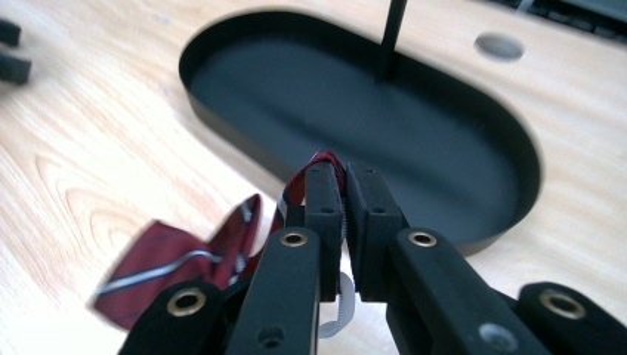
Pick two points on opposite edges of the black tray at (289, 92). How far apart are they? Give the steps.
Real size ~ 29.0 cm
Edges: (183, 51), (537, 194)
Apparent size = sqrt((537 - 183)**2 + (194 - 51)**2) = 382 px
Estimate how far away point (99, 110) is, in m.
0.27
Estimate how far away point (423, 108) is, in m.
0.28
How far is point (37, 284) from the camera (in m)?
0.19
